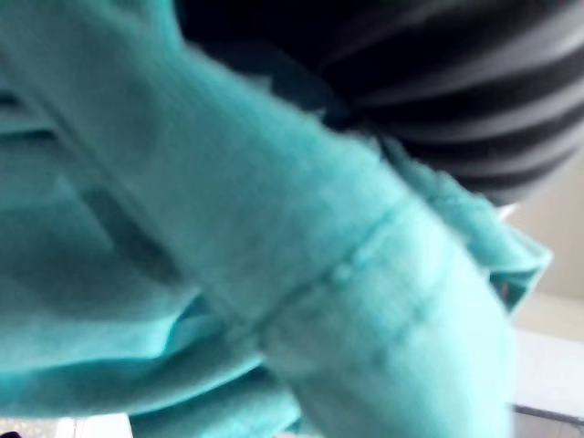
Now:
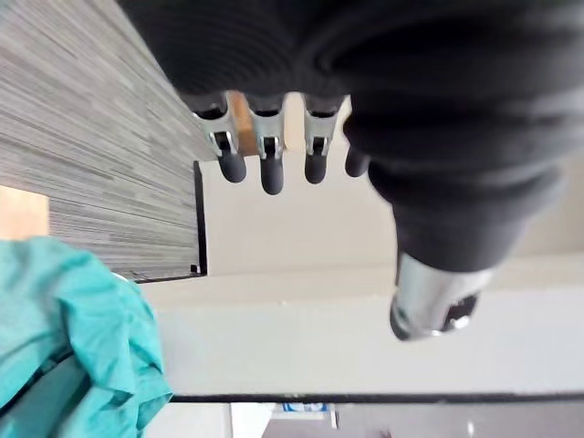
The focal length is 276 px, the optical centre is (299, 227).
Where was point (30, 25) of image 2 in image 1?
out of view
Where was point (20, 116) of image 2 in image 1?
out of view
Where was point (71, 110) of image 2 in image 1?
out of view
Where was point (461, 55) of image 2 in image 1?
on the gripper
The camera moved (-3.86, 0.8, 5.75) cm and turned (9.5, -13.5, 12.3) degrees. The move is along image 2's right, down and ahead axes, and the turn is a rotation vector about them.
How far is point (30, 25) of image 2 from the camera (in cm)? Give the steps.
In image 1: out of view, so can't triangulate
Estimated depth ≈ 76.5 cm
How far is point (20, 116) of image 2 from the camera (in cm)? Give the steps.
In image 1: out of view, so can't triangulate
Estimated depth ≈ 75.7 cm
